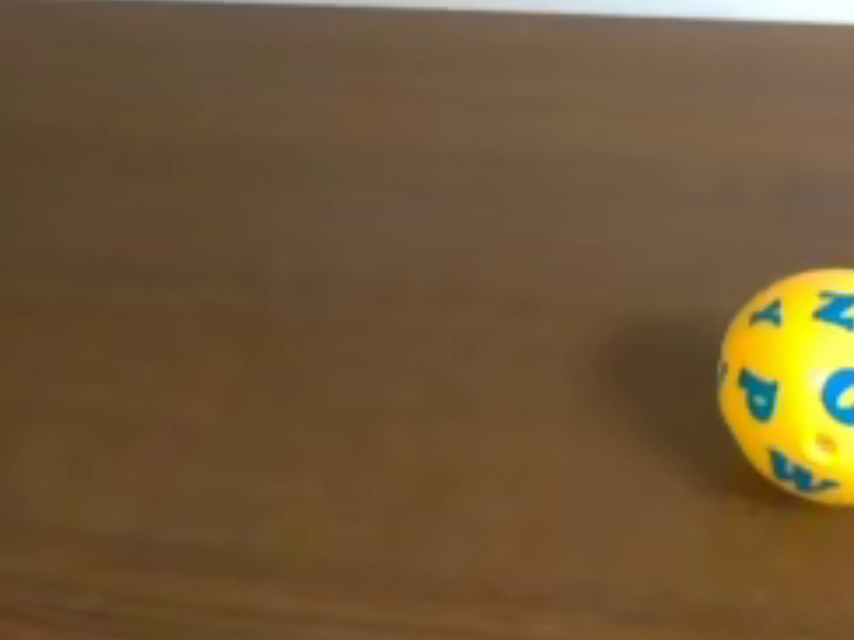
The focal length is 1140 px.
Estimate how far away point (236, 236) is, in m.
0.451
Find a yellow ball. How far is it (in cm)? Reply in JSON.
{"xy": [845, 368], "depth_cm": 28.7}
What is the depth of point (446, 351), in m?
0.388
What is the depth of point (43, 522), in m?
0.332
